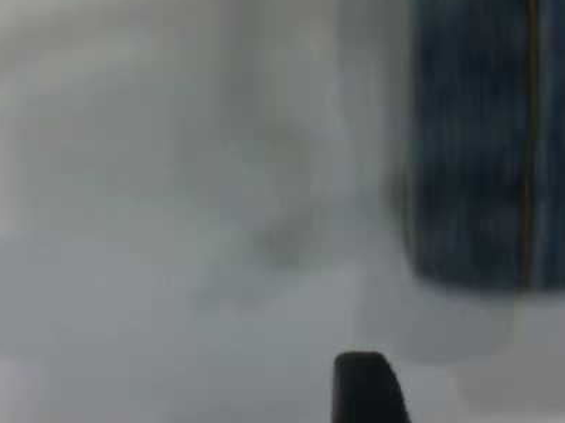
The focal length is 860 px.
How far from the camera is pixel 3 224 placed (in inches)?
6.88

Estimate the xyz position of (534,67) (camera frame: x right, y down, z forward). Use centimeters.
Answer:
(4.7, -2.7, 16.9)

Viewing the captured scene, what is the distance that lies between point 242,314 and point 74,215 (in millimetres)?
41

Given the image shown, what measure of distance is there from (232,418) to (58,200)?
0.063 metres

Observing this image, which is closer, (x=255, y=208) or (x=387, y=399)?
(x=387, y=399)

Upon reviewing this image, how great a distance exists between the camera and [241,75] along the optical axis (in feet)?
0.546

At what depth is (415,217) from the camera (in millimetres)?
179

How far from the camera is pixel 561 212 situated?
180 mm

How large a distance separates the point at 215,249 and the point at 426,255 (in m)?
0.044

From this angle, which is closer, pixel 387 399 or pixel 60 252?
pixel 387 399

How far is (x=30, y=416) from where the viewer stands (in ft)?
0.630

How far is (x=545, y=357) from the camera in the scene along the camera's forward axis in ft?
0.634

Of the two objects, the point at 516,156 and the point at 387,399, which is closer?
the point at 387,399

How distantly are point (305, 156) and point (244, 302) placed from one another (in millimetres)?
35

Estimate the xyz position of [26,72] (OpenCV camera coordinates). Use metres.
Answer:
(-0.049, -0.026, 0.163)

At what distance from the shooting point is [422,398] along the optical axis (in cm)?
19.5

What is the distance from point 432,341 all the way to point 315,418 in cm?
3.2

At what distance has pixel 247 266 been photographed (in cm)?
18.1

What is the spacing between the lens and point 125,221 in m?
0.176

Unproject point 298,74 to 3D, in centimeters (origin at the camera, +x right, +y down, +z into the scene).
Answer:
(0.3, -2.6, 16.7)

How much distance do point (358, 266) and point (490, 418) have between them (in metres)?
0.049
